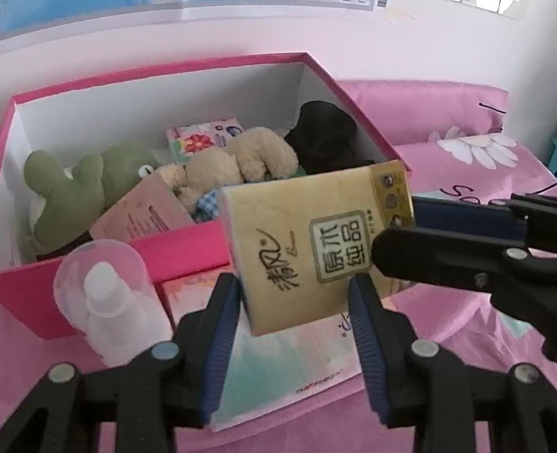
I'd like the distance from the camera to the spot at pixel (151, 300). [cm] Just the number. 15.1
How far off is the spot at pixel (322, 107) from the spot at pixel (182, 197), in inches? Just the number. 5.1
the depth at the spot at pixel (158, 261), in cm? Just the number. 18.5
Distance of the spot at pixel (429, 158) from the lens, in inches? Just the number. 15.6
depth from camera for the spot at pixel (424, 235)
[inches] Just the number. 4.2
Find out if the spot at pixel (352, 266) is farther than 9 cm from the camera yes
